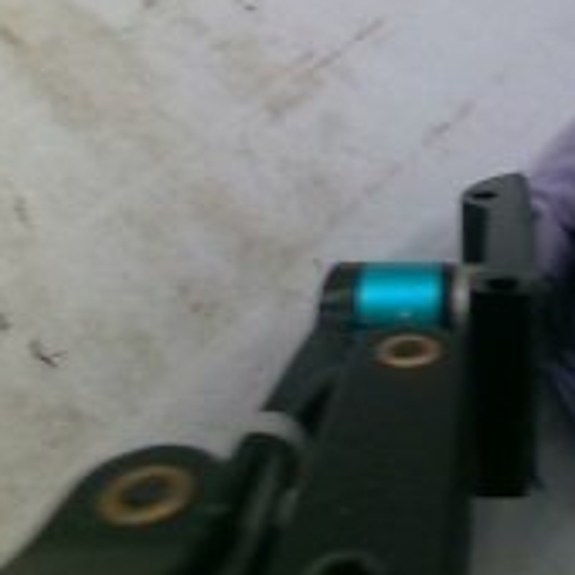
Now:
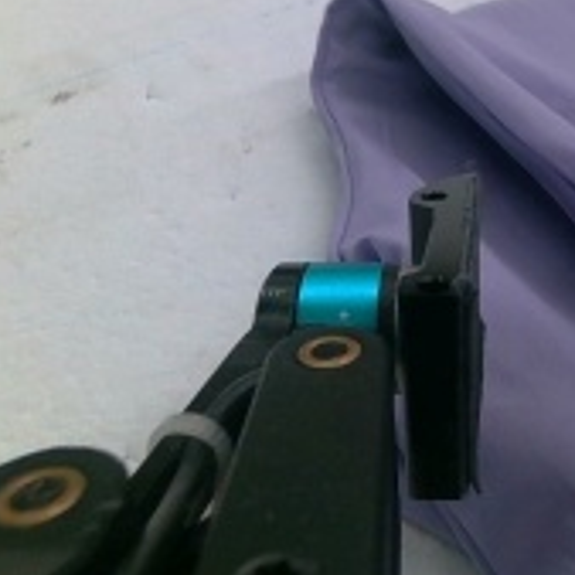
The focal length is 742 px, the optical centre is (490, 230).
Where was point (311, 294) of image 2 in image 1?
on the gripper
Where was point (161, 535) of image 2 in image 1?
on the gripper
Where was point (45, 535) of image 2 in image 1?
on the gripper
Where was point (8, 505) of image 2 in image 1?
on the gripper
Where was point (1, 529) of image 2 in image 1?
on the gripper
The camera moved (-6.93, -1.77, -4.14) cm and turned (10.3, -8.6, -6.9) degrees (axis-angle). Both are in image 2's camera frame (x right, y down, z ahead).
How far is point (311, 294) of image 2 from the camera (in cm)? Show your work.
Same point in image 1: it moves with the camera, so can't triangulate
Depth by eye ≈ 8.5 cm
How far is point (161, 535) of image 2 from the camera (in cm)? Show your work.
Same point in image 1: it moves with the camera, so can't triangulate
Depth by eye ≈ 5.8 cm
